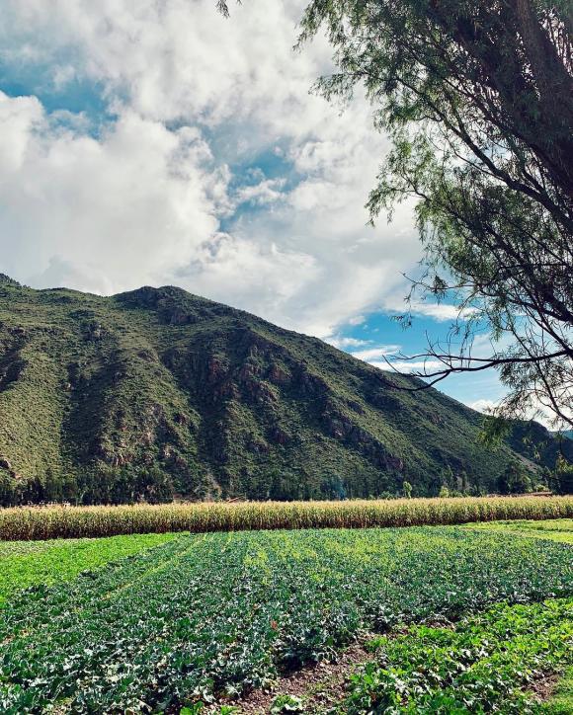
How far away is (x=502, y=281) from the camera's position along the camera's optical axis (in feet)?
22.9

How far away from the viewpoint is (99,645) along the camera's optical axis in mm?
7805

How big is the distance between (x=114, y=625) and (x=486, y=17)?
12669 millimetres

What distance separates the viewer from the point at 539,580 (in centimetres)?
1278

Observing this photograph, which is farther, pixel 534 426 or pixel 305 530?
pixel 305 530

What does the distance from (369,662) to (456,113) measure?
8827 mm

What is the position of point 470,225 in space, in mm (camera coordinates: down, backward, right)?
(-2182, -7164, 3048)

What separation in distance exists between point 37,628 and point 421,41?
45.7 ft

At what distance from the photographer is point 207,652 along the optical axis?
6.94m

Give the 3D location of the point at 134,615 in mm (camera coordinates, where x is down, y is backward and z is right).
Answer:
(5765, -9664, -3384)

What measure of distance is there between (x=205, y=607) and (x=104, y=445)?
248 feet

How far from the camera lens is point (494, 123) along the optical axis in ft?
20.3

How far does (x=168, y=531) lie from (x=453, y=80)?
35661mm

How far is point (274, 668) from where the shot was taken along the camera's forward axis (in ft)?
22.9

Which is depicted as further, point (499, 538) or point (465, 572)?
point (499, 538)

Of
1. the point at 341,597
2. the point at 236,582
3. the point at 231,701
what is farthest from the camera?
the point at 236,582

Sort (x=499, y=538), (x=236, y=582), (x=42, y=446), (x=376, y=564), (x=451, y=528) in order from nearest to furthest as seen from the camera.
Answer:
(x=236, y=582) → (x=376, y=564) → (x=499, y=538) → (x=451, y=528) → (x=42, y=446)

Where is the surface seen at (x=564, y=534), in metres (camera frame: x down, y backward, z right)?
(11.78, -28.77, 18.47)

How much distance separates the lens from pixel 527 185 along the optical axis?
20.8 ft

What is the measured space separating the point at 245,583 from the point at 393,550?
373 inches

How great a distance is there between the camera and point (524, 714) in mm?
5215

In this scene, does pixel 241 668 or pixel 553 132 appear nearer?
pixel 553 132

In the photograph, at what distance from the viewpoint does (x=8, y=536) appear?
106ft
